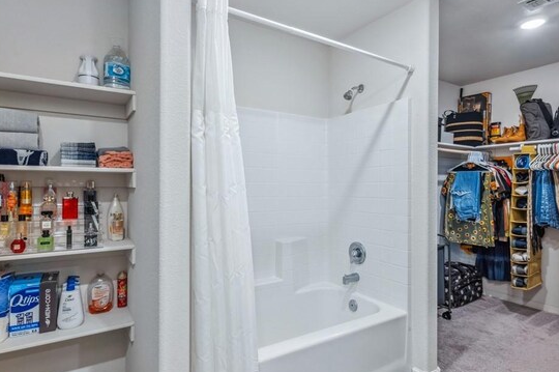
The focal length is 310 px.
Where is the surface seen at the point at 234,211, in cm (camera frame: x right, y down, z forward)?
(-19, 11, 130)

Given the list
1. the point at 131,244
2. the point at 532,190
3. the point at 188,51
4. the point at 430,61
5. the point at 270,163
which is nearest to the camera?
the point at 188,51

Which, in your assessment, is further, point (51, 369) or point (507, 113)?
point (507, 113)

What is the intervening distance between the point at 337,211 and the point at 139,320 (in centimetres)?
174

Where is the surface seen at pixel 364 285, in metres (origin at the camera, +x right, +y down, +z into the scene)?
(0.64, 0.75, 2.42)

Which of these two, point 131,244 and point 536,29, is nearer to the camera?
point 131,244

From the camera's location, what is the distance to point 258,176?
2.40m

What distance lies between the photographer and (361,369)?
6.14ft

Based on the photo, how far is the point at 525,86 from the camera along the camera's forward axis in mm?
3455

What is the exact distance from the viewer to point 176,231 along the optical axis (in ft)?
3.77

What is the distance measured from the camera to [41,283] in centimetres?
149

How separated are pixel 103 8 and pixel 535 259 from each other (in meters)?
4.38

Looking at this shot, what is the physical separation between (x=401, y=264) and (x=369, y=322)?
474 mm

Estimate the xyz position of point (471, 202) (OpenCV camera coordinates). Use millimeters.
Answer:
(1932, 163, 3276)

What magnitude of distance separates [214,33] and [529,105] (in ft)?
11.3

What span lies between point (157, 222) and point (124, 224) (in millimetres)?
856

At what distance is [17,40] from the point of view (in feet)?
5.22

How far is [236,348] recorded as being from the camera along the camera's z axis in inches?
50.4

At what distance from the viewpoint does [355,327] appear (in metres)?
1.84

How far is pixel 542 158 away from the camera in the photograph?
3114mm

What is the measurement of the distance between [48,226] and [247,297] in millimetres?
1083

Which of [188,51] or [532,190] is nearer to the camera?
[188,51]

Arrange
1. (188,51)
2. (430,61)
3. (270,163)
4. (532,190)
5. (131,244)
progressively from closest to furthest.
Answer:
(188,51) → (131,244) → (430,61) → (270,163) → (532,190)
